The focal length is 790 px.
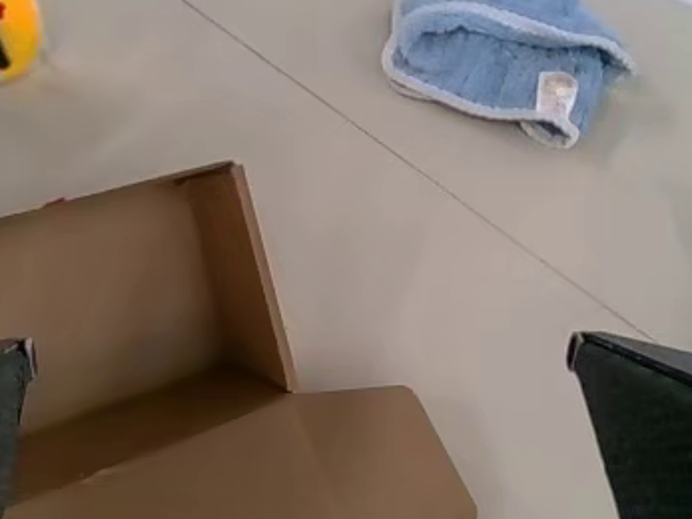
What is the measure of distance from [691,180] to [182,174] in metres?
0.335

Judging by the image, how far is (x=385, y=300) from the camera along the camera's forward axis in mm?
387

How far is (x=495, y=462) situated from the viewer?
0.322m

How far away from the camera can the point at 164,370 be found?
32.2cm

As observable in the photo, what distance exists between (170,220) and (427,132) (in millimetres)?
234

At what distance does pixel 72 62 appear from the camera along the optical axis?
523mm

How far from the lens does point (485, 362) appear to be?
363 mm

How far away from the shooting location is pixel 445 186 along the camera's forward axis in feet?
1.523

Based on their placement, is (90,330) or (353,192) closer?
(90,330)

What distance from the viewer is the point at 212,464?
0.271 m

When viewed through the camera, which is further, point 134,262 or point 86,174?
point 86,174

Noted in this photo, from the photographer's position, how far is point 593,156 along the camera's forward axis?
50.5cm

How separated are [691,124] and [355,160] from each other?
24.0 centimetres

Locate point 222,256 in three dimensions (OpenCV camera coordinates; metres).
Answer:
(-0.049, -0.001, 0.308)

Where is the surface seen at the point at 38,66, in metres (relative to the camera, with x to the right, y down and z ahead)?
(-0.206, -0.129, 0.513)

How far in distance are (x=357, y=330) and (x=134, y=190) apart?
0.123m

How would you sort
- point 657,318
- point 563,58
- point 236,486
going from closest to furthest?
point 236,486 < point 657,318 < point 563,58

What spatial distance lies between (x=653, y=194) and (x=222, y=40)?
0.310m

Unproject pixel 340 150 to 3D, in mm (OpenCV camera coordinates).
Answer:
(-5, -66, 481)

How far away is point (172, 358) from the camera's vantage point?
32.3 cm

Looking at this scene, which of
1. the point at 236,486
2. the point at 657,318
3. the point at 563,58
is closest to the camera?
the point at 236,486

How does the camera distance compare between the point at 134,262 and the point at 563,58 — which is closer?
the point at 134,262
